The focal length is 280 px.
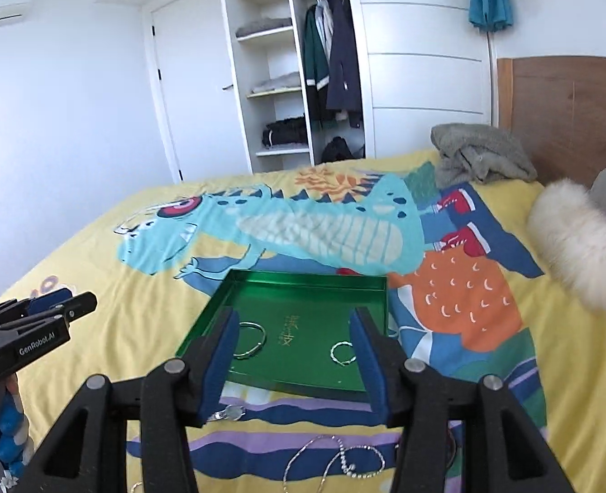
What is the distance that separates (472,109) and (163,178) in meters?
2.58

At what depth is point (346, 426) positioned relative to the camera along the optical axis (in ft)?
0.94

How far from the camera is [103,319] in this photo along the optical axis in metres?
0.47

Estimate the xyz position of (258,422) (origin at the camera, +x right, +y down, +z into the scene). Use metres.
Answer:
(-0.055, 0.226, 0.301)

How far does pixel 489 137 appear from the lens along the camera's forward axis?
61.5cm

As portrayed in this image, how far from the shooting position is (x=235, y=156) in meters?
2.23

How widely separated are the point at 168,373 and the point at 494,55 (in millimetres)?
1693

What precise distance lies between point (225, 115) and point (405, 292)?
2.15 m

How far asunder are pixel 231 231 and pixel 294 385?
503mm

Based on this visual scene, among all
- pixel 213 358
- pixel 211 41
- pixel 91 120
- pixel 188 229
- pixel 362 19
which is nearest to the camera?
pixel 213 358

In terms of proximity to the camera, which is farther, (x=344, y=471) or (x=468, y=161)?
(x=468, y=161)

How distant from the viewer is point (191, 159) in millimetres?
2356

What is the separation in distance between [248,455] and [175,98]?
261.2 cm

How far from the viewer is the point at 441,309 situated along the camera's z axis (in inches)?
15.34

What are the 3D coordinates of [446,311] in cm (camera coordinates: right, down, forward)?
(22.3, 10.1, 38.5)

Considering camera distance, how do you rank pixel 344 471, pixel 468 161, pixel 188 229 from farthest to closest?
1. pixel 188 229
2. pixel 468 161
3. pixel 344 471

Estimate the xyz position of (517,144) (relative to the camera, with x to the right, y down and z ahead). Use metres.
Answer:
(0.688, -0.314, 0.642)

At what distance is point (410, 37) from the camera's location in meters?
1.03

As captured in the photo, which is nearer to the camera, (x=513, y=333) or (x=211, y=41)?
(x=513, y=333)

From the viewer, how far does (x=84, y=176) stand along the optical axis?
4.979 ft

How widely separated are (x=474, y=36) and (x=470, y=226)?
1.24 m

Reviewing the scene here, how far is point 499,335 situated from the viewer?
0.977 feet

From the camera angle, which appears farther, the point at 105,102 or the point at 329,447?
the point at 105,102
